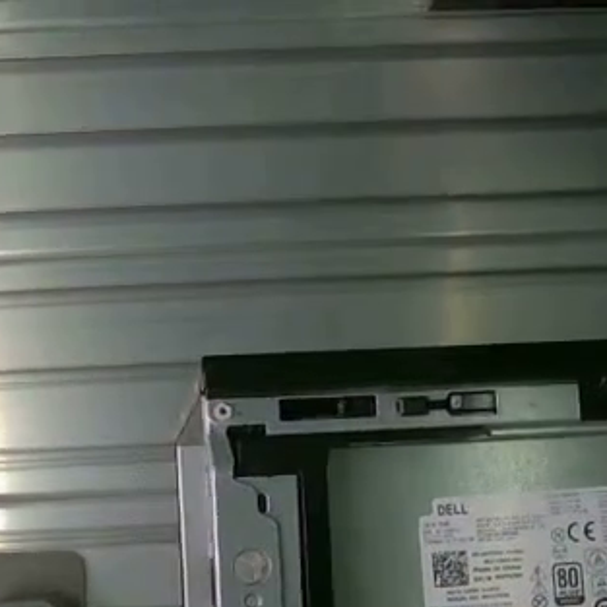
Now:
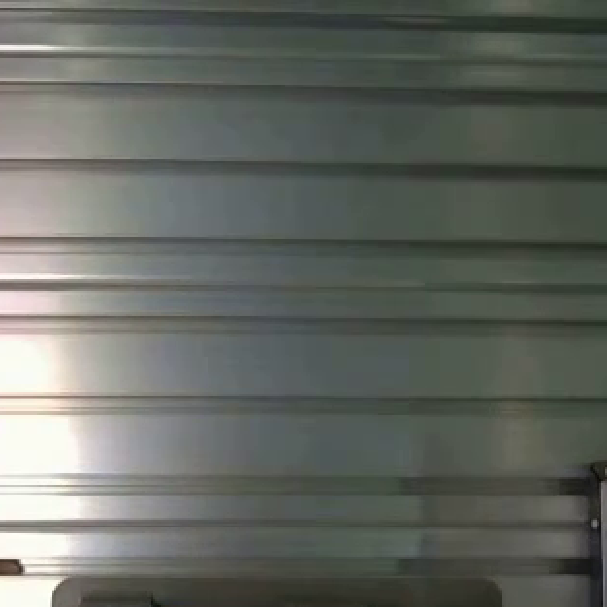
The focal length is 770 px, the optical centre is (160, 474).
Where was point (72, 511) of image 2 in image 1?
out of view
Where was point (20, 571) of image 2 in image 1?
out of view
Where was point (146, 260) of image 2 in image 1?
out of view
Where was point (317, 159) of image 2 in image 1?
out of view
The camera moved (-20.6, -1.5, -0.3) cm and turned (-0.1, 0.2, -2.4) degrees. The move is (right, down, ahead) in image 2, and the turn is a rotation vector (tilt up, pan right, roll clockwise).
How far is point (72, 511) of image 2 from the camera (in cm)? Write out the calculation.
Same point in image 1: out of view, so can't triangulate
Depth by eye ≈ 37.1 cm
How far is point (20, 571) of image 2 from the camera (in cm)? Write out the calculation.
Same point in image 1: out of view, so can't triangulate
Depth by eye ≈ 37.2 cm
